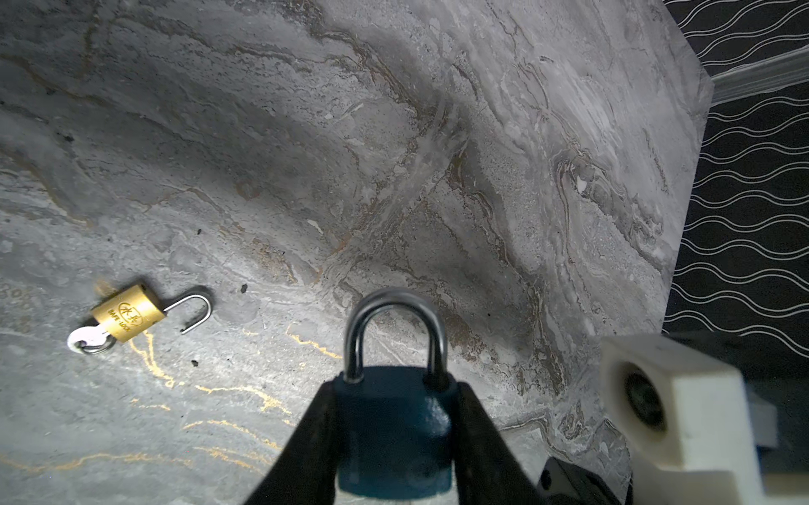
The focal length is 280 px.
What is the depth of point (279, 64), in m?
0.199
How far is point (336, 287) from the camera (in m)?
0.226
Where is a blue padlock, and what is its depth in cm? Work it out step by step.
Position in the image: (397, 404)
Edge pixels: (336, 396), (457, 391)
Size in the image = √((457 − 336)² + (396 − 391)²) = 121 px
True size ≈ 3.5 cm
Distance from the camera = focal length × true size / size in the image = 280 × 3.5 / 121 = 8.1 cm
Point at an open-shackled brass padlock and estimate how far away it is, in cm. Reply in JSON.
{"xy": [130, 311], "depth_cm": 16.2}
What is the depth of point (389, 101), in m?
0.237
